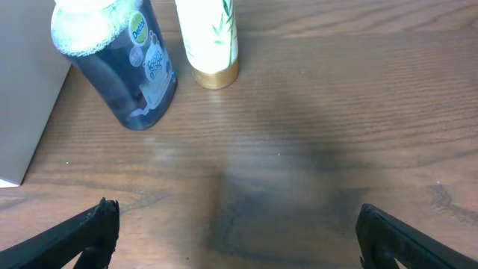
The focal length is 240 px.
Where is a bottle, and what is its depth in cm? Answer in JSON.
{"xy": [107, 37], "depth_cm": 15.1}
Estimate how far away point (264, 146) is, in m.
0.208
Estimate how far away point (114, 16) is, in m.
0.150
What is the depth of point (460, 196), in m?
0.179
